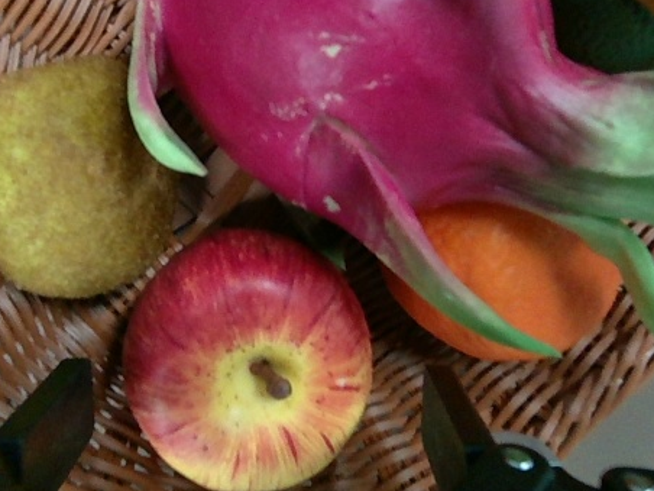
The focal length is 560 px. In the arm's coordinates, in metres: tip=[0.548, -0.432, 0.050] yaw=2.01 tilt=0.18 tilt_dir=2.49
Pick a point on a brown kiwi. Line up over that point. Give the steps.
Brown kiwi: at (65, 180)
Where the gripper would land: (258, 396)
Gap right in the picture ≈ -0.049 m
Gap up in the picture ≈ 0.064 m
Picture right, in the arm's axes = (cos(yaw), sin(yaw)) = (cos(2.01), sin(2.01)) = (-0.425, 0.905)
Picture up, in the arm's axes = (-sin(yaw), cos(yaw)) = (-0.905, -0.425)
Move = gap right · picture right + gap up · picture up = -0.049 · (-0.425, 0.905) + 0.064 · (-0.905, -0.425) = (-0.037, -0.072) m
New position = tip + move = (0.548, -0.432) + (-0.037, -0.072) = (0.511, -0.504) m
Length of the move = √((-0.037)² + (-0.072)²) = 0.081 m
Already lined up (within 0.02 m)? 0.081 ≥ 0.02, so no
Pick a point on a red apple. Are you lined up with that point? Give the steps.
Red apple: at (249, 359)
Where the gripper would land: (258, 396)
Gap right in the picture ≈ -0.003 m
Gap up in the picture ≈ 0.017 m
Picture right, in the arm's axes = (cos(yaw), sin(yaw)) = (cos(2.01), sin(2.01)) = (-0.425, 0.905)
Picture up, in the arm's axes = (-sin(yaw), cos(yaw)) = (-0.905, -0.425)
Move = gap right · picture right + gap up · picture up = -0.003 · (-0.425, 0.905) + 0.017 · (-0.905, -0.425) = (-0.014, -0.010) m
New position = tip + move = (0.548, -0.432) + (-0.014, -0.010) = (0.534, -0.442) m
Length of the move = √((-0.014)² + (-0.010)²) = 0.017 m
Lined up (within 0.02 m)? 0.017 < 0.02, so yes
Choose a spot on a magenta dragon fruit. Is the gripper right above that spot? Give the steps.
Magenta dragon fruit: at (362, 48)
Where the gripper would land: (258, 396)
Gap right in the picture ≈ 0.017 m
Gap up in the picture ≈ 0.089 m
Picture right, in the arm's axes = (cos(yaw), sin(yaw)) = (cos(2.01), sin(2.01)) = (-0.425, 0.905)
Picture up, in the arm's axes = (-sin(yaw), cos(yaw)) = (-0.905, -0.425)
Move = gap right · picture right + gap up · picture up = 0.017 · (-0.425, 0.905) + 0.089 · (-0.905, -0.425) = (-0.088, -0.022) m
New position = tip + move = (0.548, -0.432) + (-0.088, -0.022) = (0.460, -0.454) m
Length of the move = √((-0.088)² + (-0.022)²) = 0.091 m
Lined up (within 0.02 m)? 0.091 ≥ 0.02, so no
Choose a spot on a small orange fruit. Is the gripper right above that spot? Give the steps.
Small orange fruit: at (507, 281)
Where the gripper would land: (258, 396)
Gap right in the picture ≈ 0.064 m
Gap up in the picture ≈ 0.036 m
Picture right, in the arm's axes = (cos(yaw), sin(yaw)) = (cos(2.01), sin(2.01)) = (-0.425, 0.905)
Picture up, in the arm's axes = (-sin(yaw), cos(yaw)) = (-0.905, -0.425)
Move = gap right · picture right + gap up · picture up = 0.064 · (-0.425, 0.905) + 0.036 · (-0.905, -0.425) = (-0.060, 0.043) m
New position = tip + move = (0.548, -0.432) + (-0.060, 0.043) = (0.488, -0.389) m
Length of the move = √((-0.060)² + 0.043²) = 0.074 m
Lined up (within 0.02 m)? 0.074 ≥ 0.02, so no
